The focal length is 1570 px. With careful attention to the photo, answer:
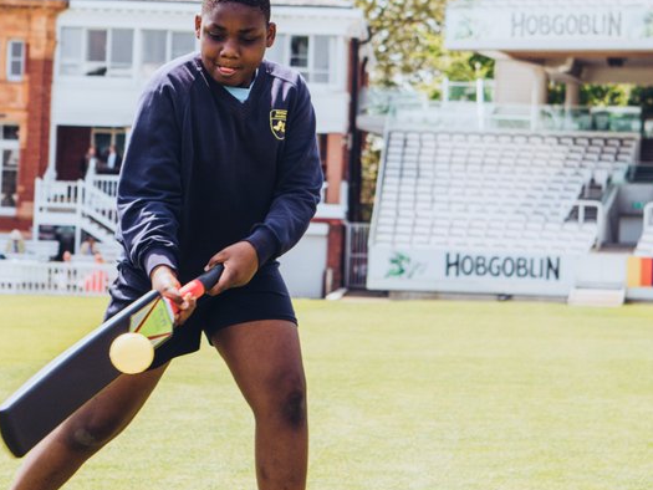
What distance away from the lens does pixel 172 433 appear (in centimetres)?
1021

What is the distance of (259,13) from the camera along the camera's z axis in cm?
546

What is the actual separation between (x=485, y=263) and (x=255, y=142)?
32.8m

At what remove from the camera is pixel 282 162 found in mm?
5622

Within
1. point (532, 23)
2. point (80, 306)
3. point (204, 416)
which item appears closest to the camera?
point (204, 416)

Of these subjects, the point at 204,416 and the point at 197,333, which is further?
the point at 204,416

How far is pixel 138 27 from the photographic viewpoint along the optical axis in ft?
147

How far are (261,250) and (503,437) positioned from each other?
532 centimetres

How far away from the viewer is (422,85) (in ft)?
189

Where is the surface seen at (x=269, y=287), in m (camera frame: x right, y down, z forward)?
(-0.20, 0.15, 5.51)

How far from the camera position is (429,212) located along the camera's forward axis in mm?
41507

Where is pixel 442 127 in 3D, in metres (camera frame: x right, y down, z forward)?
(3.25, -3.30, 43.83)

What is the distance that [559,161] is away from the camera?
1673 inches

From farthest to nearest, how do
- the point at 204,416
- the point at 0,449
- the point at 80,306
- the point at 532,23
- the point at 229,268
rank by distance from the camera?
the point at 532,23 > the point at 80,306 > the point at 204,416 > the point at 0,449 > the point at 229,268

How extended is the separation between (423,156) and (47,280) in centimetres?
1320

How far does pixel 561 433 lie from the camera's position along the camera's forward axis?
1058 cm

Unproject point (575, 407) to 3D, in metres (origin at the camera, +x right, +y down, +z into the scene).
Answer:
(1.96, 1.28, 12.35)

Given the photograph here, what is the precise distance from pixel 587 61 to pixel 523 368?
110 ft

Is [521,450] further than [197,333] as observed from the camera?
Yes

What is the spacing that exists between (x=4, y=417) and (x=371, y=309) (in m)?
26.6

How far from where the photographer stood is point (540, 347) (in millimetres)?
19894

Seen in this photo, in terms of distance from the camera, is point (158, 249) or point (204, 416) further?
point (204, 416)

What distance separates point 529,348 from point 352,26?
2636 cm
